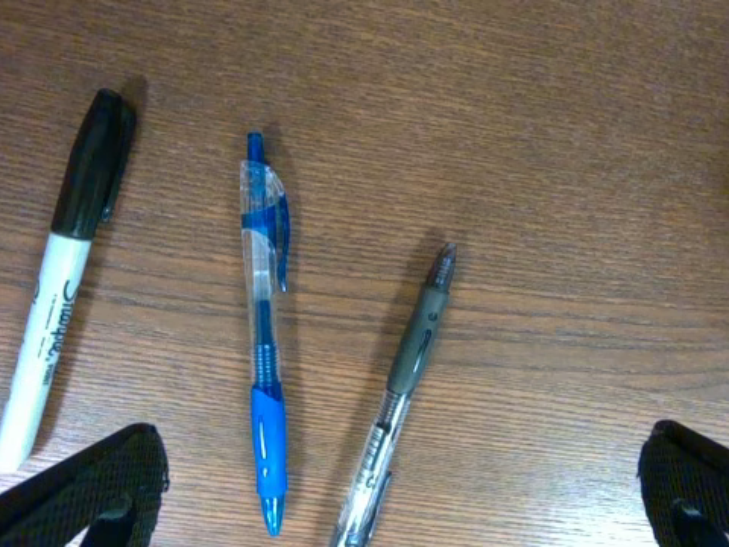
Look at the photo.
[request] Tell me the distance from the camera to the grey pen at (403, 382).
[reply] 6.9 inches.
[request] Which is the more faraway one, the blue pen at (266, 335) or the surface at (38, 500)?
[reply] The blue pen at (266, 335).
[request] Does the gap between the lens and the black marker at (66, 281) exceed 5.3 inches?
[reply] Yes.
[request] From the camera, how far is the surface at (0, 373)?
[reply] 7.4 inches.
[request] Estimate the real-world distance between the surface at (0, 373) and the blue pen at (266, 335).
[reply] 3.8 inches.
